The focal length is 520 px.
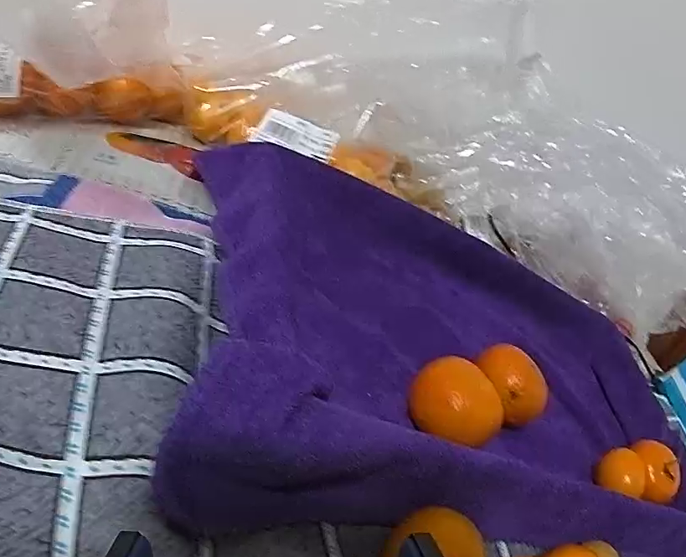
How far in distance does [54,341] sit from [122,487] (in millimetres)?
61

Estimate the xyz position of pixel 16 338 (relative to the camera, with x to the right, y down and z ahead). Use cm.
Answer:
(-10.6, 1.5, 14.3)

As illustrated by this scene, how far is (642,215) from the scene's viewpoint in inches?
14.75

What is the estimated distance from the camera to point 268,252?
19.4cm

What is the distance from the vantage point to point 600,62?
0.46 metres

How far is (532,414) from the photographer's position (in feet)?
0.78

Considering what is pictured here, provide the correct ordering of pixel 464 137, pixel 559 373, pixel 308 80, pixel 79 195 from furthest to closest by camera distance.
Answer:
pixel 464 137 > pixel 308 80 > pixel 559 373 > pixel 79 195

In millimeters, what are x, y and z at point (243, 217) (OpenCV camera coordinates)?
(-43, -28, 225)

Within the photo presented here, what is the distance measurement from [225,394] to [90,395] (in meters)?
0.05

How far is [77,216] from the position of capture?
8.25 inches

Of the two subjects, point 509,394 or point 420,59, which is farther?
point 420,59

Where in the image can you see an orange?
(447, 543)

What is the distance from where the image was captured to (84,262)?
0.19 m

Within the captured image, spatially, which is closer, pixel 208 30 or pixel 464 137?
pixel 208 30

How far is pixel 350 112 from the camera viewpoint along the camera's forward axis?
0.38 m

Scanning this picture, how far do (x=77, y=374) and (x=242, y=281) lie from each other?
6.5 centimetres

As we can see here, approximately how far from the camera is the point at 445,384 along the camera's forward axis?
0.20 meters

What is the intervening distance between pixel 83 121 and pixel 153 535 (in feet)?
0.91
